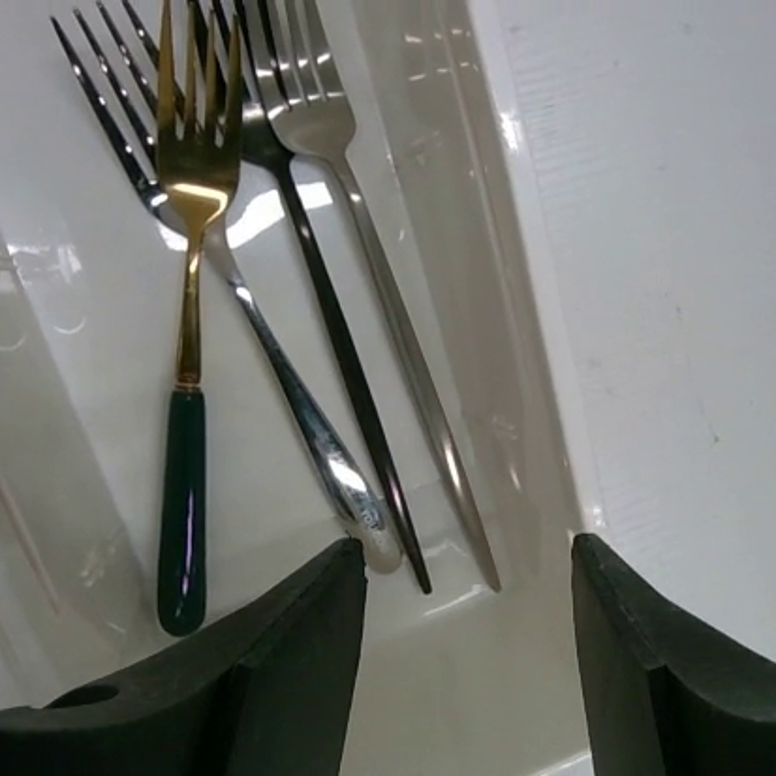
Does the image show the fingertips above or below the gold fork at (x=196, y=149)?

below

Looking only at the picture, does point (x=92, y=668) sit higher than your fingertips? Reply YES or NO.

NO

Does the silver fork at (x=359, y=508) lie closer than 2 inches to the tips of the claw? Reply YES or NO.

NO

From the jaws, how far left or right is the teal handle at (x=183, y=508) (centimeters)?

9.5 centimeters left

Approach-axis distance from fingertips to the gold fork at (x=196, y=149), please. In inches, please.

5.2 inches

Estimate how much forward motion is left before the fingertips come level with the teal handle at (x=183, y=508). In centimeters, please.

6.0 centimeters

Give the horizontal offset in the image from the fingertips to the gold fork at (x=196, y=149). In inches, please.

3.3 inches left

